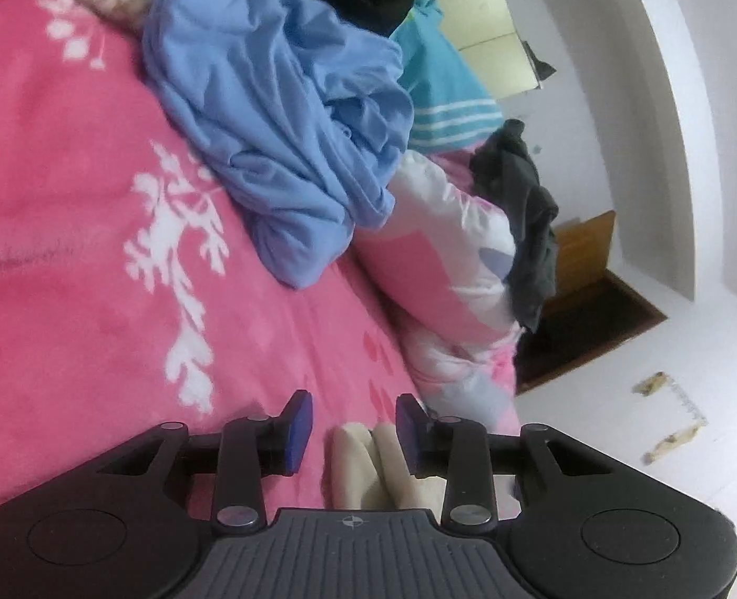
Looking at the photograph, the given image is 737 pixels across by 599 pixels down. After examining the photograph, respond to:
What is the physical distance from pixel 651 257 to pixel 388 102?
3268 mm

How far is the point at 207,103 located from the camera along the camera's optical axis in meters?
0.186

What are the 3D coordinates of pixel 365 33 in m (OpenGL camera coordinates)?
(0.000, 0.191, -0.237)

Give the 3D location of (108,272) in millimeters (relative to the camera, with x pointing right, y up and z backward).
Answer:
(-77, 9, -99)

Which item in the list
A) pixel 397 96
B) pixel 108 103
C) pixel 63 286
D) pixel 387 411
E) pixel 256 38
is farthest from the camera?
pixel 387 411

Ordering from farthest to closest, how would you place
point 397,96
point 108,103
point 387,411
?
1. point 387,411
2. point 397,96
3. point 108,103

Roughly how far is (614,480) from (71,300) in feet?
0.443

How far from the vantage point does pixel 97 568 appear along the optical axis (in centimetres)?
3.9

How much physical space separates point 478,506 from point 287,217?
0.678ft

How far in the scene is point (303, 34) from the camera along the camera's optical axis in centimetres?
21.7

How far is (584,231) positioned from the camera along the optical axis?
238.1cm

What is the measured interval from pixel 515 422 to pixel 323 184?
0.659m

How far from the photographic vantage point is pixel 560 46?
2108 millimetres

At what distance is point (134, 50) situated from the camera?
151 millimetres

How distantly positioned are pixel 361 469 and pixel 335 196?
0.171 m

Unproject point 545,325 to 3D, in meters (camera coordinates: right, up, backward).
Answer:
(1.395, -0.195, -2.874)

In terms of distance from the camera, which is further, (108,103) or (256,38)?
(256,38)

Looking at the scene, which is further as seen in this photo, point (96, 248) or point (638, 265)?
point (638, 265)

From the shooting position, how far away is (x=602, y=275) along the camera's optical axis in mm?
2785

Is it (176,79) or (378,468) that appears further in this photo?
(378,468)

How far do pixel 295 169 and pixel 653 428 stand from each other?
219.6 cm

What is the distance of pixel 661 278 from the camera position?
2428mm

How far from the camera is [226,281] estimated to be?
0.183m
